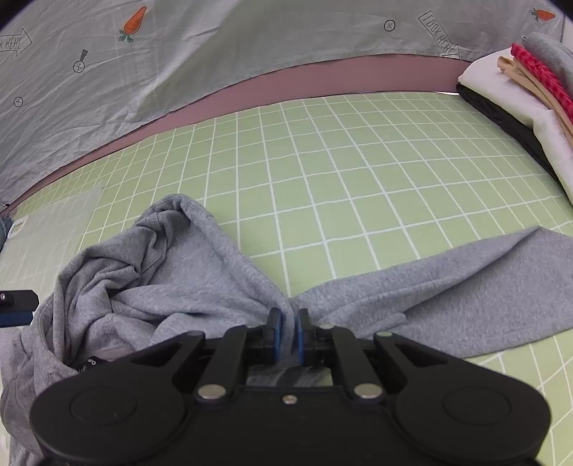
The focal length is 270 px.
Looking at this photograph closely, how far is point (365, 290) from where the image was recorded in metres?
0.157

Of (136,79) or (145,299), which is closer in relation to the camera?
(145,299)

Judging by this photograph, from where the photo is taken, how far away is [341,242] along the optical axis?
23.5cm

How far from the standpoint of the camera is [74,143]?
1.297 feet

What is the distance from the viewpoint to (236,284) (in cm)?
17.7

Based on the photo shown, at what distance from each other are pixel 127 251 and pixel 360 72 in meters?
0.473

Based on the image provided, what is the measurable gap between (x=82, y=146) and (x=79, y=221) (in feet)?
0.758

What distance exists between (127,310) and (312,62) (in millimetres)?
463

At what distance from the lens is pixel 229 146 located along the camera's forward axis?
0.353 meters

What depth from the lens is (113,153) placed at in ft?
1.387

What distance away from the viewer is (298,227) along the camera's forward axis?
0.820 ft

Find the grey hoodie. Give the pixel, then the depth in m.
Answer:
(186, 272), 0.211 m

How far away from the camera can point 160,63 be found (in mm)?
329

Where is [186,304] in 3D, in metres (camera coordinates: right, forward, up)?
(-0.069, 0.160, -0.036)

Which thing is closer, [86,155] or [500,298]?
[500,298]

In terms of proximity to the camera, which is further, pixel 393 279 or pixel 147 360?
pixel 393 279

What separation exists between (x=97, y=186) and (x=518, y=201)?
61.8 cm

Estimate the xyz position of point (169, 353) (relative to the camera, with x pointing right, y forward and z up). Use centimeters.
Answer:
(-3.9, 7.4, -3.3)
